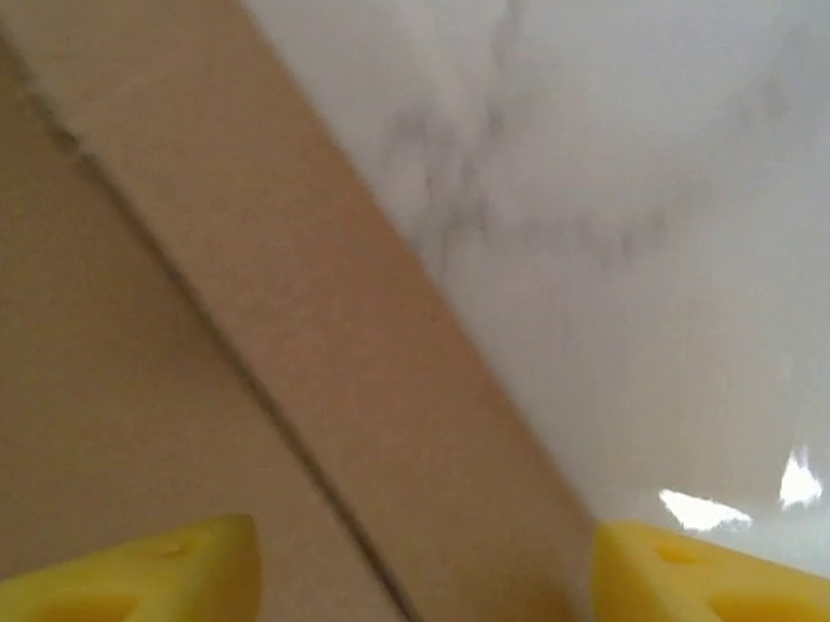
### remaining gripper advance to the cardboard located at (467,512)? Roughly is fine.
0.01m

